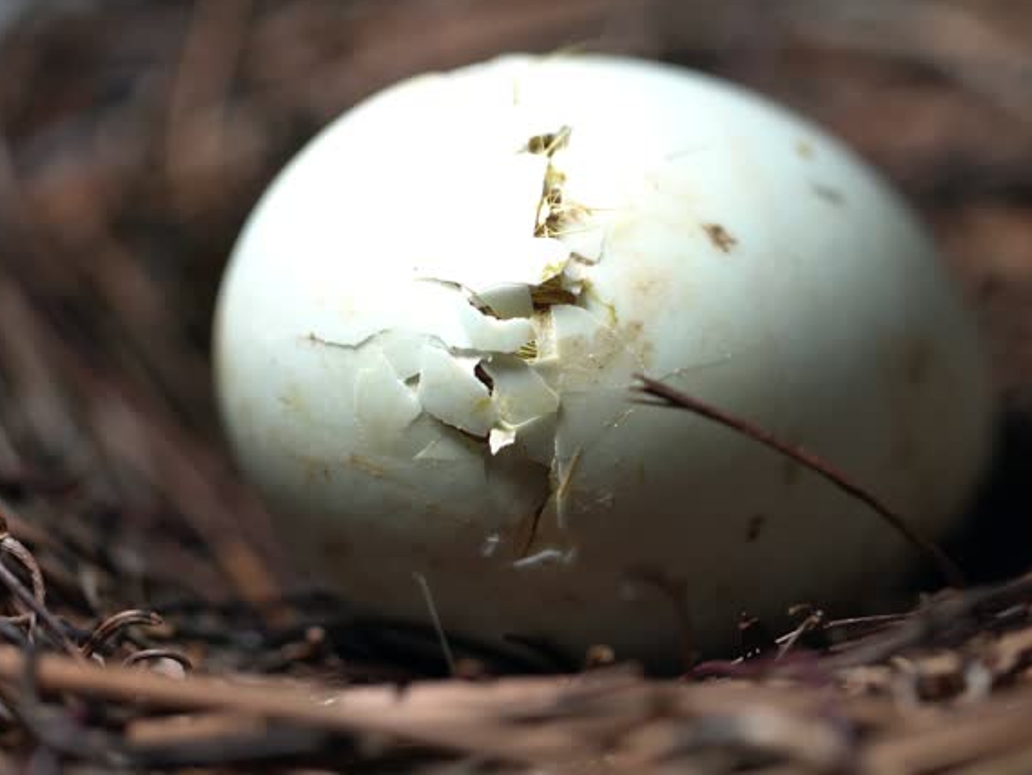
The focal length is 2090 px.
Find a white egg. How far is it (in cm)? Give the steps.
Pixel: (543, 334)
Edge pixels: (222, 318), (989, 405)
Apparent span = √((989 − 222)² + (405 − 318)²) = 772 px
Real span ≈ 5.7 cm
Depth = focal length × real span / apparent span = 2090 × 5.7 / 772 = 15.4 cm
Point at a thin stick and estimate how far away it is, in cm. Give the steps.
Pixel: (809, 463)
Edge pixels: (635, 376), (962, 572)
Apparent span = √((962 − 635)² + (572 − 376)²) = 381 px
Real span ≈ 2.7 cm
Depth = focal length × real span / apparent span = 2090 × 2.7 / 381 = 14.8 cm
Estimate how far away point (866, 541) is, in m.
0.160
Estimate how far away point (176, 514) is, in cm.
19.8
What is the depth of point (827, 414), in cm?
15.5
